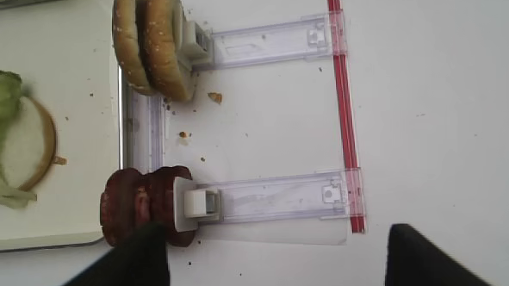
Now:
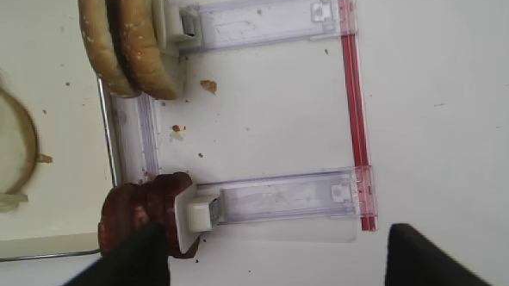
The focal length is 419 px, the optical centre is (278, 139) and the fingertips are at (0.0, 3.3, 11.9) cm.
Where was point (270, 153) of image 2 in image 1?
[266, 157]
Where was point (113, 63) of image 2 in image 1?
[135, 50]
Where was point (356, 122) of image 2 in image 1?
[346, 130]
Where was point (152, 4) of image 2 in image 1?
[173, 11]
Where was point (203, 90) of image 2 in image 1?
[210, 100]
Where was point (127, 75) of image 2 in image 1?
[145, 68]
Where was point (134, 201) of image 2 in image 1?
[137, 184]
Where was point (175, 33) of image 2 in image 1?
[190, 42]
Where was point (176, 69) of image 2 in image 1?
[188, 80]
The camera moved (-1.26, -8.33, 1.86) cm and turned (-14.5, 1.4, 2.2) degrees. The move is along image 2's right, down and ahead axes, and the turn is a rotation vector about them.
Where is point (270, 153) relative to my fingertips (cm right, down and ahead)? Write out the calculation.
Match in image 1: (266, 157)
Lens distortion: small
Corrected for the turn = (266, 157) rotated by (14.5, -1.4, -2.2) degrees = (254, 50)
Parallax in y = 50 - 153 = -103 px
Pixels from centre = 50 - 139 = -89 px
Depth = (focal length * move down - pixels from centre * move ahead) / parallax = (419 * (-8.33) - (-89) * 1.86) / (-103) = (-3490.27 - (-165.54)) / (-103) = -3324.73 / (-103) = 32.3 cm
Right of the camera = (x - centre x) * depth / focal length = (270 - 278) * 32.3 / 419 = -0.6 cm
Down from the camera = (y - centre y) * depth / focal length = (153 - 139) * 32.3 / 419 = 1.1 cm
From the fingertips = (right, down, depth) - fingertips = (-0.6, 1.1, 32.3) - (0.0, 3.3, 11.9) = (-0.6, -2.2, 20.4) cm
Between the fingers? no
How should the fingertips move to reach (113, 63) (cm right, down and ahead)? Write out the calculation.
Match in image 1: (135, 50)
Lens distortion: small
Corrected for the turn = (135, 50) rotated by (14.5, -1.4, -2.2) degrees = (104, -65)
Parallax in y = -65 - 63 = -128 px
Pixels from centre = -65 - 139 = -204 px
Depth = (focal length * move down - pixels from centre * move ahead) / parallax = (419 * (-8.33) - (-204) * 1.86) / (-128) = (-3490.27 - (-379.44)) / (-128) = -3110.83 / (-128) = 24.3 cm
Right of the camera = (x - centre x) * depth / focal length = (113 - 278) * 24.3 / 419 = -9.6 cm
Down from the camera = (y - centre y) * depth / focal length = (63 - 139) * 24.3 / 419 = -4.4 cm
From the fingertips = (right, down, depth) - fingertips = (-9.6, -4.4, 24.3) - (0.0, 3.3, 11.9) = (-9.6, -7.7, 12.4) cm
Between the fingers? no
